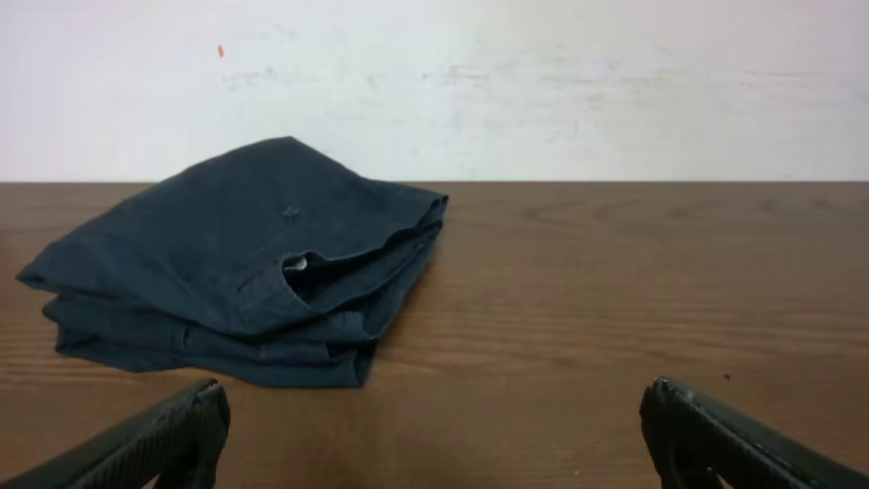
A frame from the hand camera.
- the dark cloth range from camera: 11.3 in.
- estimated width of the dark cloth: 10.0 in.
